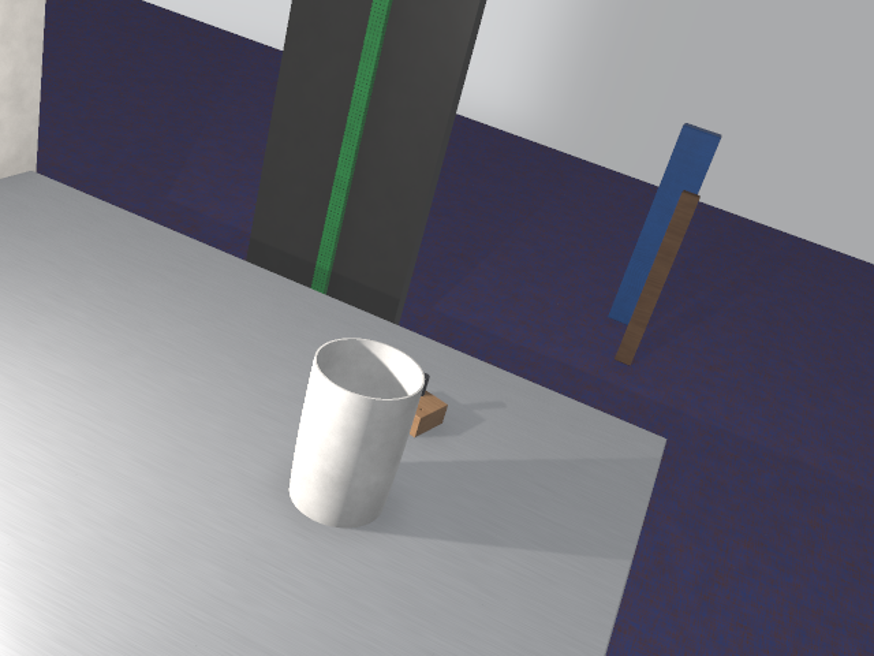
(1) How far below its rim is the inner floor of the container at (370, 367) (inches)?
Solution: Roughly 6.8in.
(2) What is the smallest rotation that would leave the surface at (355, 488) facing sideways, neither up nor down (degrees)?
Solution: Roughly 2 degrees.
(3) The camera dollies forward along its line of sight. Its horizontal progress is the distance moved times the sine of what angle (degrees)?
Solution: Roughly 63 degrees.
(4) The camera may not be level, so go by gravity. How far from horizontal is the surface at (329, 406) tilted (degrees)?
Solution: Roughly 90 degrees.
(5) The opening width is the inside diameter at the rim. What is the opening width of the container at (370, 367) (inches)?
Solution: Roughly 4.7in.
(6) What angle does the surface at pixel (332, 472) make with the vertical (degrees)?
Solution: Roughly 2 degrees.
